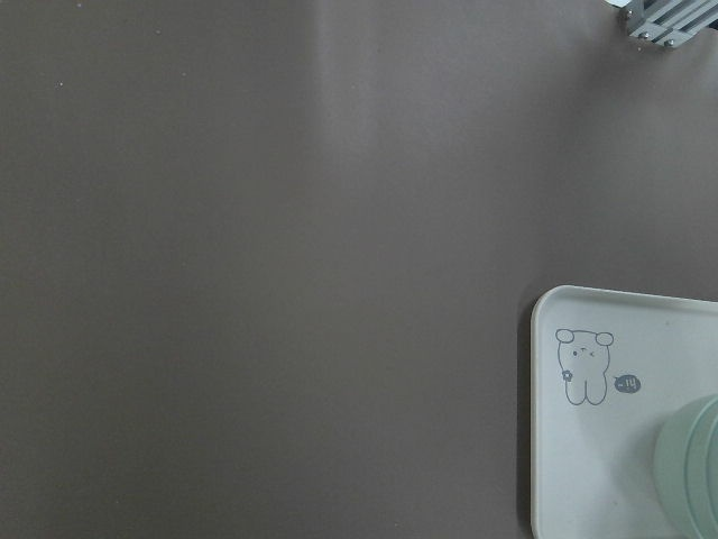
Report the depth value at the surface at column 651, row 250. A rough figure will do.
In this image, the depth of the surface at column 651, row 250 is roughly 49 cm.
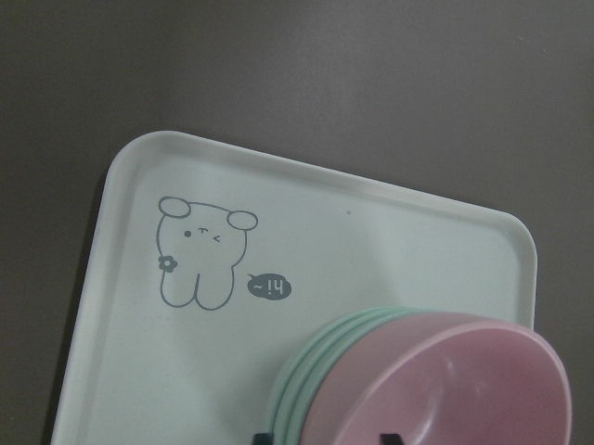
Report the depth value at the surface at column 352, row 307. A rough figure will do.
In this image, the depth of the surface at column 352, row 307 is roughly 29 cm.
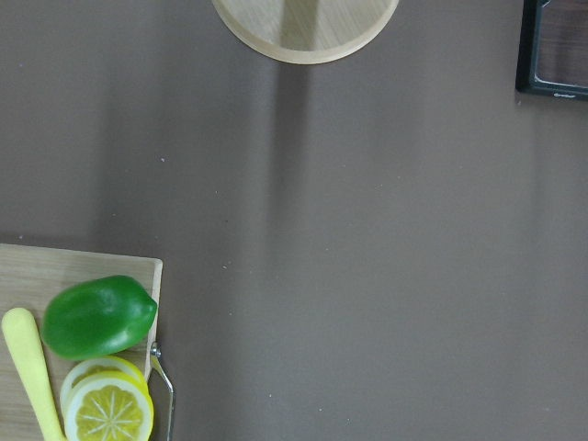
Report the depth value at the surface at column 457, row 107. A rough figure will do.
In this image, the depth of the surface at column 457, row 107 is roughly 32 cm.
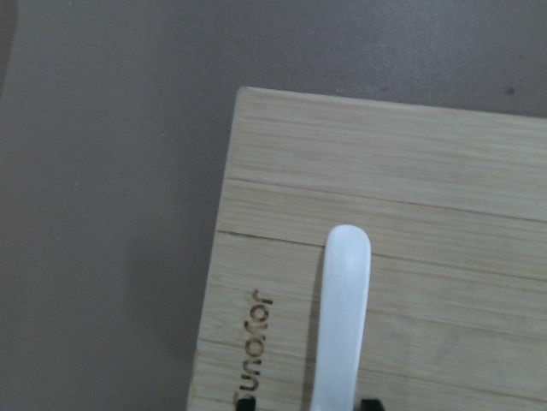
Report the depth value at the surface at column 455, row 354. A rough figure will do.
In this image, the depth of the surface at column 455, row 354 is roughly 15 cm.
